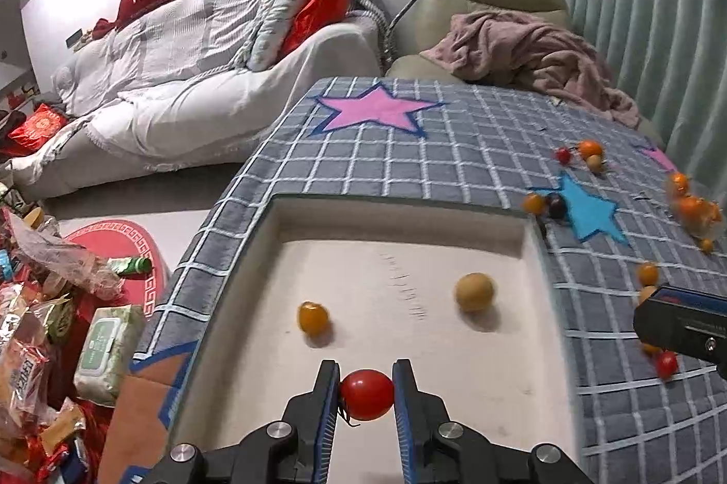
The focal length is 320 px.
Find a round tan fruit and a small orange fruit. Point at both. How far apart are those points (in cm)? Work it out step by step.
Round tan fruit: at (474, 291), depth ≈ 19.1 cm
Small orange fruit: at (314, 318), depth ≈ 19.1 cm
Offset in the image plane ≈ 10.1 cm
Depth offset = 19.1 − 19.1 = 0.0 cm
Straight-line distance = √(offset in the image plane² + depth offset²) = √(10.1² + 0.0²) = 10.1 cm
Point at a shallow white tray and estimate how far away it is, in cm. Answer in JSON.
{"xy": [539, 265], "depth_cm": 20.2}
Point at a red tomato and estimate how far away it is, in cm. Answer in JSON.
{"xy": [367, 393], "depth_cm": 10.9}
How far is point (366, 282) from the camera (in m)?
0.224
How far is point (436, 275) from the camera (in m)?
0.226
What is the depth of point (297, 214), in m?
0.252
